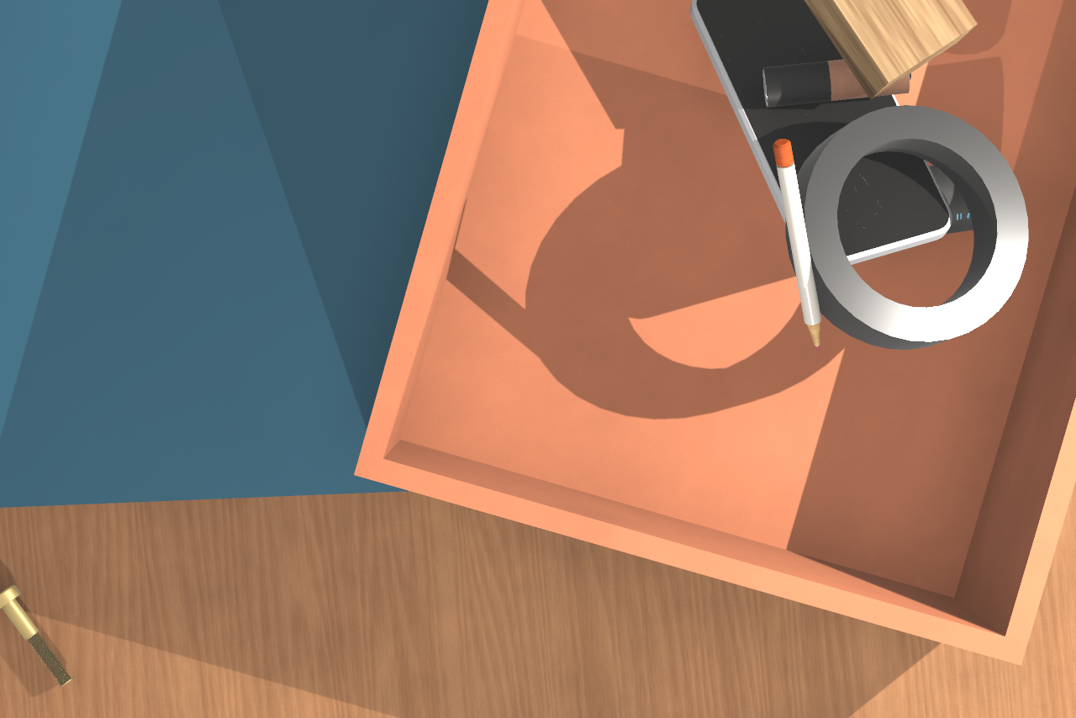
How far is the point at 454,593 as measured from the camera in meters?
1.070

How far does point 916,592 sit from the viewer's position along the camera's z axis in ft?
3.408

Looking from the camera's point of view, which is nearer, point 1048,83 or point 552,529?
point 552,529

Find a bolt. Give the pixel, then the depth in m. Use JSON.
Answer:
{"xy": [31, 633], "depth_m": 1.060}

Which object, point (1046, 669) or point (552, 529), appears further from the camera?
point (1046, 669)

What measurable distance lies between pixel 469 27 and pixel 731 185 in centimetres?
14.8

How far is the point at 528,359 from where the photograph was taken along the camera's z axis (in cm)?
106.3

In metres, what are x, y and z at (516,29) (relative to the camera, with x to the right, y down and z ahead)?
(-0.010, -0.158, 1.050)

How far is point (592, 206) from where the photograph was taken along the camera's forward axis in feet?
3.477

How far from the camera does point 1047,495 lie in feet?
3.108

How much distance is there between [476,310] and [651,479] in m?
0.118

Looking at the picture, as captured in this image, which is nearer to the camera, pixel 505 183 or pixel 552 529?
pixel 552 529

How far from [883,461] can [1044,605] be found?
0.349ft

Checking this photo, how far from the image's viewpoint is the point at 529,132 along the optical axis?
105.9cm

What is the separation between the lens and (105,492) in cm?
106.8

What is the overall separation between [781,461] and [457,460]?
158 mm

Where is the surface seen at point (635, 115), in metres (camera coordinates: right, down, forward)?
(0.047, -0.117, 1.058)

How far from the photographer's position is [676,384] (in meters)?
1.063
